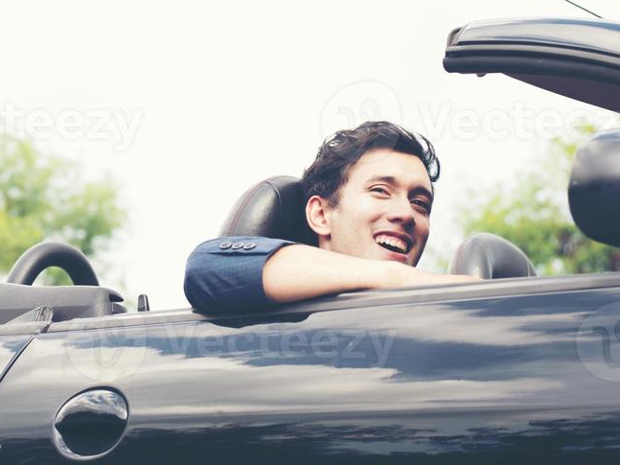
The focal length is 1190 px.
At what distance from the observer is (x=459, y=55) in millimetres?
2084

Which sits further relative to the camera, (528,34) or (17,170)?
(17,170)

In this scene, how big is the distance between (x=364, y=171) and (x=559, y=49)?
991 millimetres

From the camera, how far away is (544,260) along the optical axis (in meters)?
19.9

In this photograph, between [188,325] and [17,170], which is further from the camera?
[17,170]

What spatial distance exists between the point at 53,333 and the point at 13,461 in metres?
0.28

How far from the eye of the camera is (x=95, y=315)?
2525 millimetres

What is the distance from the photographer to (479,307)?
1942 millimetres

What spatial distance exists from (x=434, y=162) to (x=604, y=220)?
1.59 metres

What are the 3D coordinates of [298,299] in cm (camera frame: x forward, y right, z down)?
(212, -2, 12)

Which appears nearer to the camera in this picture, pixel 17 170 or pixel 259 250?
pixel 259 250

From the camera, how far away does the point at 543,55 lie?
2.04 meters

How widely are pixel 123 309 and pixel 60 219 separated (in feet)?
80.0

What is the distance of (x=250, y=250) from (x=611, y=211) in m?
0.72

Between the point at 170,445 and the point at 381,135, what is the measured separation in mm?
1289

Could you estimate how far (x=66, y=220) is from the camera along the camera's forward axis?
87.7ft

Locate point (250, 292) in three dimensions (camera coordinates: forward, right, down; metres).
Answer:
(2.13, -0.11, 0.11)

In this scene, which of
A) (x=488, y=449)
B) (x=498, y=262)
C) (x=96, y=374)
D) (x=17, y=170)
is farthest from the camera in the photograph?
(x=17, y=170)

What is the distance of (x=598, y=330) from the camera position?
1.84m

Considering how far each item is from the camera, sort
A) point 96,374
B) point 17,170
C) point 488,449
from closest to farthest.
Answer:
point 488,449 < point 96,374 < point 17,170

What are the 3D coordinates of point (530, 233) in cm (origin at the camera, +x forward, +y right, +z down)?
(2075, 369, 0)

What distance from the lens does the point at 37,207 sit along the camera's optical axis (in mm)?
26399

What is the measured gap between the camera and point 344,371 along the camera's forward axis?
195cm
